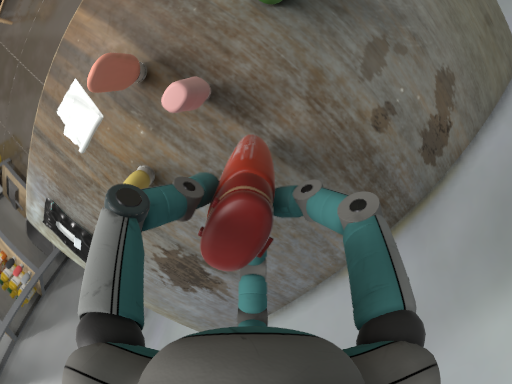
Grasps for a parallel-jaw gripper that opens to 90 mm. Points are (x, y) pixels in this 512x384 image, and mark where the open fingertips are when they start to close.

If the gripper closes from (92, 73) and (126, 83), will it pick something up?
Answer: Yes

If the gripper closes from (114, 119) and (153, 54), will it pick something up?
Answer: No

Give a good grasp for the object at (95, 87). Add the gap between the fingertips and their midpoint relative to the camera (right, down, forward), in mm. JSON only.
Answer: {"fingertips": [[96, 100], [125, 44]], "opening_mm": 75, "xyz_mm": [-165, -134, 186]}

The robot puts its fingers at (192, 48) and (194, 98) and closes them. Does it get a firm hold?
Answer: No

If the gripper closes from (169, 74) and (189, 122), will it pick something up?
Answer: Yes

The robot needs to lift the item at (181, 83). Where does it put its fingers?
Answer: [[183, 69], [191, 118]]

